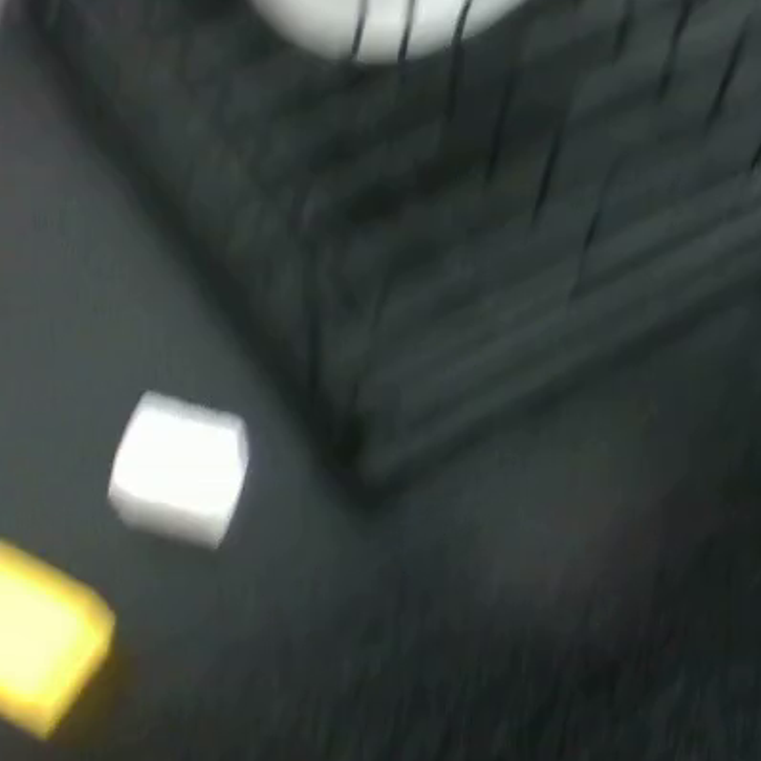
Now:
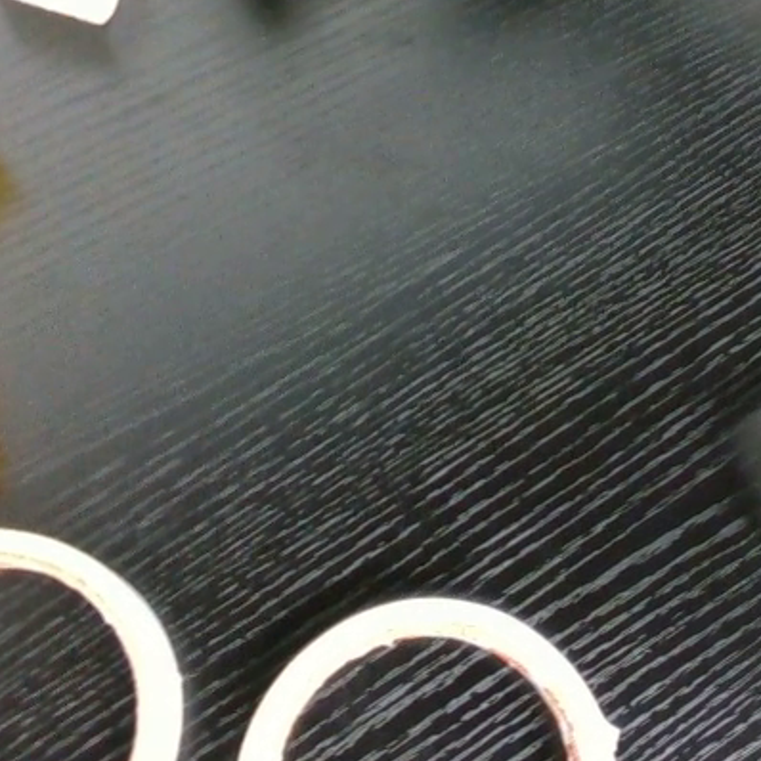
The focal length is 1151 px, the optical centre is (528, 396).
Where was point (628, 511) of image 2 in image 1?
out of view
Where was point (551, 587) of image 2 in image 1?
out of view
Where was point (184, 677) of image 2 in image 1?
out of view
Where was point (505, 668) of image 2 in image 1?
out of view
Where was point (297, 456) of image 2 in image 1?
out of view
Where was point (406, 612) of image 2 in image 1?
out of view
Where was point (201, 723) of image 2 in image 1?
out of view
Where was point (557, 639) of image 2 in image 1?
out of view
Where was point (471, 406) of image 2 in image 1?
out of view
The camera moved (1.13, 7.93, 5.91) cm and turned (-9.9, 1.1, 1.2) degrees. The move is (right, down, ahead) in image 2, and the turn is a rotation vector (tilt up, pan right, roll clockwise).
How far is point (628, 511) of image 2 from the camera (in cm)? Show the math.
Same point in image 1: out of view, so can't triangulate
Estimated depth ≈ 32.9 cm
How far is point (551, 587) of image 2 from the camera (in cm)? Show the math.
Same point in image 1: out of view, so can't triangulate
Estimated depth ≈ 32.0 cm
